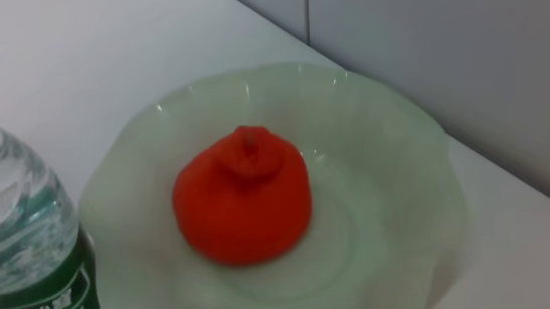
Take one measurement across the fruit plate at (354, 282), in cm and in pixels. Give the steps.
True size ≈ 20.2 cm
Edge pixels: (98, 268), (451, 169)
Size in the image = sqrt((451 - 98)^2 + (268 - 169)^2) = 367 px
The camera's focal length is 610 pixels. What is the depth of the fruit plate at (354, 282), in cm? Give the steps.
Distance from the camera = focal length * true size / size in the image = 610 * 20.2 / 367 = 33.6 cm
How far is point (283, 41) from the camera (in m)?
0.526
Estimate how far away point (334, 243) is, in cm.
38.3
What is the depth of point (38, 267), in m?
0.274
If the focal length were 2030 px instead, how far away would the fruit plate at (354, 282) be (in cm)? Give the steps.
Distance from the camera = focal length * true size / size in the image = 2030 * 20.2 / 367 = 111.7 cm
